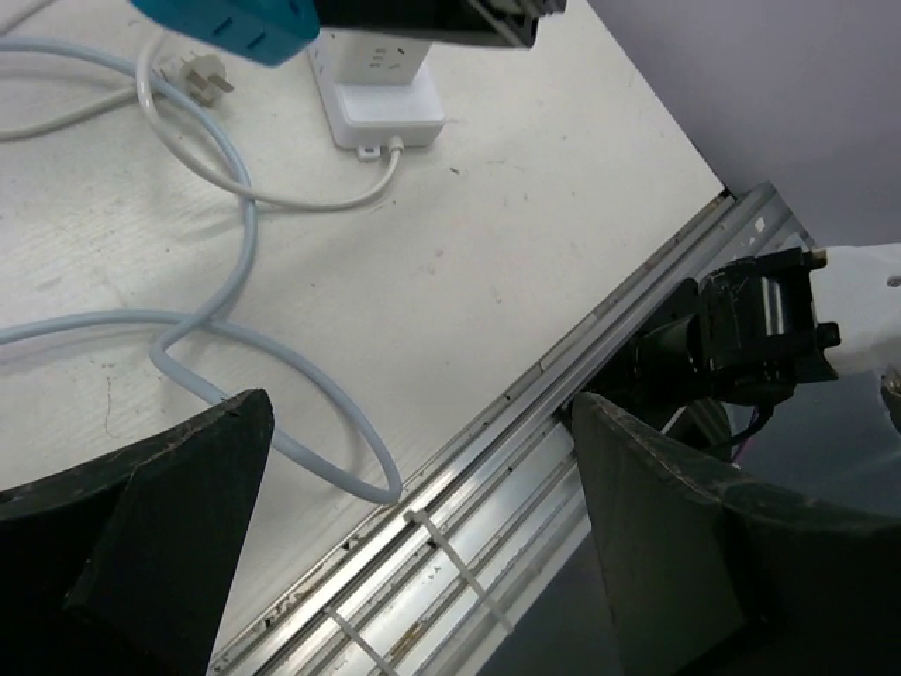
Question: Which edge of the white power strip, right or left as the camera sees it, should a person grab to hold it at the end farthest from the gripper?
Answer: Left

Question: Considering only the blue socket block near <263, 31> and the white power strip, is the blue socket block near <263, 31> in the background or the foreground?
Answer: The foreground

